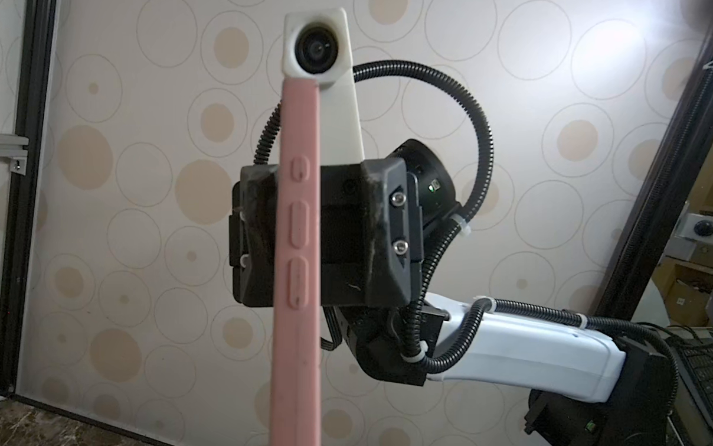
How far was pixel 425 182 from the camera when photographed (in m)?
0.293

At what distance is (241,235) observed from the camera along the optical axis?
0.197 meters

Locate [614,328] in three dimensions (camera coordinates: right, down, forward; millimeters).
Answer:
(227, 91, 398)

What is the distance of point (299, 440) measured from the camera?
75 mm

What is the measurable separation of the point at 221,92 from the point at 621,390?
2.061 feet

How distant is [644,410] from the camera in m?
0.370

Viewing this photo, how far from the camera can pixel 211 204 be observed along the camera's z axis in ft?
2.202

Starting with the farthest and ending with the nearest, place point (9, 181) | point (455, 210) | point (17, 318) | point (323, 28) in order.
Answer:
point (17, 318)
point (9, 181)
point (455, 210)
point (323, 28)

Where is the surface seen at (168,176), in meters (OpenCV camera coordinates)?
(-0.333, -0.077, 0.660)

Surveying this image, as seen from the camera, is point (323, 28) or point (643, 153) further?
point (643, 153)

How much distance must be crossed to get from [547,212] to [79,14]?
2.746 ft

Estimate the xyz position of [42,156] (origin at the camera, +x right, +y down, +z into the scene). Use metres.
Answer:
(-0.563, -0.113, 0.634)

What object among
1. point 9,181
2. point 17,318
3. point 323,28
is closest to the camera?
point 323,28

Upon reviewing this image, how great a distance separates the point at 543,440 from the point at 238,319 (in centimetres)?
49.2

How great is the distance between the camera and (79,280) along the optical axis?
2.191 feet

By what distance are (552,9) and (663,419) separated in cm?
53.7

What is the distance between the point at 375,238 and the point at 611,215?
0.690m

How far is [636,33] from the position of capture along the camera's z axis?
2.236ft

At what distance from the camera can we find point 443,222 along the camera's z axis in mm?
308

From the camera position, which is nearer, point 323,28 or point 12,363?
point 323,28

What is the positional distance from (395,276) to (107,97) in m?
0.683

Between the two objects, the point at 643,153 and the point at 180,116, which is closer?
the point at 180,116

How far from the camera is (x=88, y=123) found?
0.640 metres
